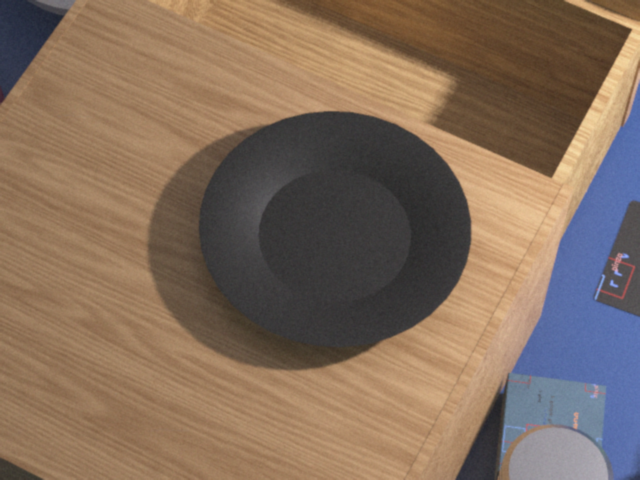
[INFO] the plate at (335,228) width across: 0.5 feet
